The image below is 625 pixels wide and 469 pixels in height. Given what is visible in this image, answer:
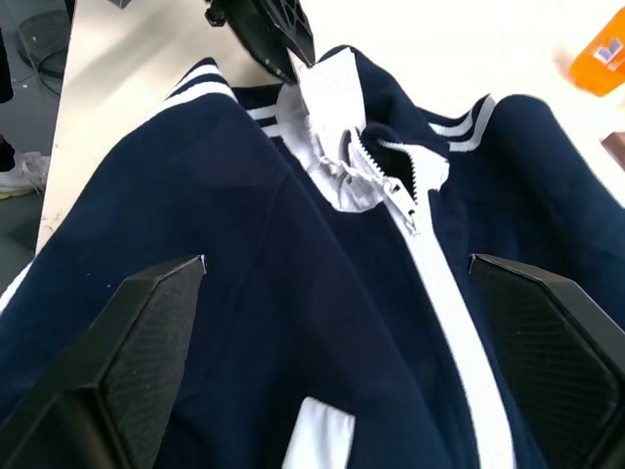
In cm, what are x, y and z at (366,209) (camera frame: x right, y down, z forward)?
(3.5, -1.5, 22.9)

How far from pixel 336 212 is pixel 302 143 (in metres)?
0.050

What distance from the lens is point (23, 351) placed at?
13.0 cm

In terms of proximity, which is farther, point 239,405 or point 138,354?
point 239,405

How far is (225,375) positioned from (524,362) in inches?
4.60

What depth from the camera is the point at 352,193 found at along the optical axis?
0.233 m

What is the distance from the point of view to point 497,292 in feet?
0.293

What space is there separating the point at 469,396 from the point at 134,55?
0.310 metres

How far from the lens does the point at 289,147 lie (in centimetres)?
24.3

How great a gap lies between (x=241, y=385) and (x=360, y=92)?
8.11 inches

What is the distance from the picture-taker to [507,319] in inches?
3.35

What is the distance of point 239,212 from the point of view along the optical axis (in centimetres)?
18.8

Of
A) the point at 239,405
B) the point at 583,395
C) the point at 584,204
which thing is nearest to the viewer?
the point at 583,395

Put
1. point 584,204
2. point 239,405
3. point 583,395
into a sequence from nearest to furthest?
point 583,395 < point 239,405 < point 584,204

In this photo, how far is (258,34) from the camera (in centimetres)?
22.6

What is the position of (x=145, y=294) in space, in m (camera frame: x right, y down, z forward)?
(-0.030, 0.011, 0.070)

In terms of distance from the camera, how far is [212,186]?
0.612 feet

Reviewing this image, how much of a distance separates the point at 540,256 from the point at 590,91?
1.127 feet

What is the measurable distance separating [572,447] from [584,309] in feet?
0.076

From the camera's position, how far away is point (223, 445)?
0.144 metres

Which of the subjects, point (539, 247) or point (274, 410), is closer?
point (274, 410)

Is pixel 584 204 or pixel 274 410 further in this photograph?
pixel 584 204

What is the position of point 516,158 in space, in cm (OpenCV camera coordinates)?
(13.5, -4.9, 24.8)
